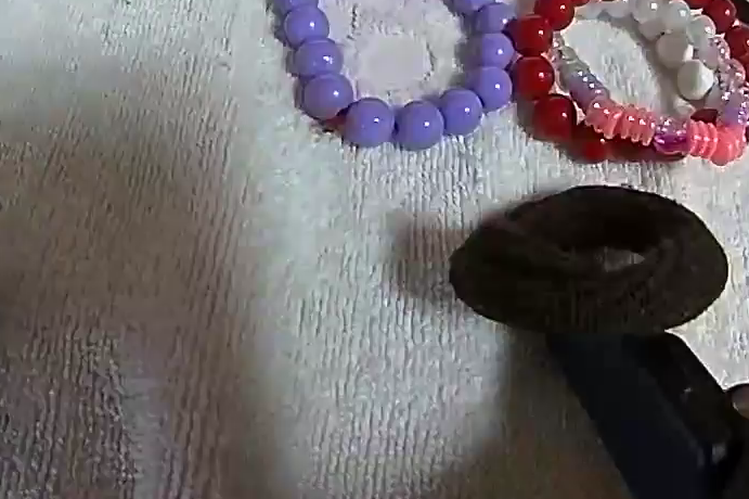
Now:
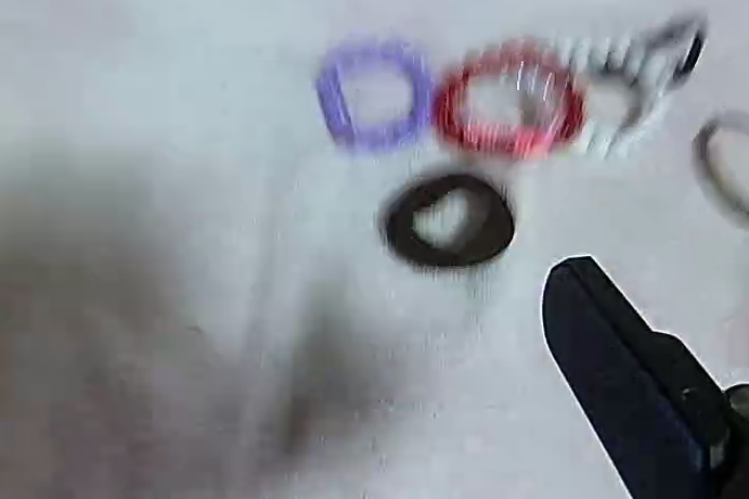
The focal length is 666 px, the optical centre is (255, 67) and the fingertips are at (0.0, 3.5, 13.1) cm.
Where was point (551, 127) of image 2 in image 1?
[730, 109]
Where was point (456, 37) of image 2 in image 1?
out of view
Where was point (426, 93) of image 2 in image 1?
[491, 42]
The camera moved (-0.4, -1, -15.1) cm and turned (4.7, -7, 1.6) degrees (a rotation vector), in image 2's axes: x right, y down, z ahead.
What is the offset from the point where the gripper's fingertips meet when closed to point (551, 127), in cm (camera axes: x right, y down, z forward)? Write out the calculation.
Same point in image 1: (730, 109)
Lens distortion: too large to triangulate
Depth ≈ 25.8 cm
Right of the camera ≈ 12.3 cm
Down from the camera ≈ 2.5 cm
Offset = (right, down, depth) - fingertips = (12.3, 2.5, 25.8) - (0.0, 3.5, 13.1) = (12.3, -1.0, 12.7) cm
Is that point where the fingertips would close? no
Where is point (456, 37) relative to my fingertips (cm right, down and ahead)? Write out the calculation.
Same point in image 1: out of view, so can't triangulate
Depth ≈ 31.1 cm
Right of the camera ≈ 9.7 cm
Down from the camera ≈ -1.4 cm
Offset = (right, down, depth) - fingertips = (9.7, -1.4, 31.1) - (0.0, 3.5, 13.1) = (9.7, -4.9, 18.0) cm
Is that point where the fingertips would close? no
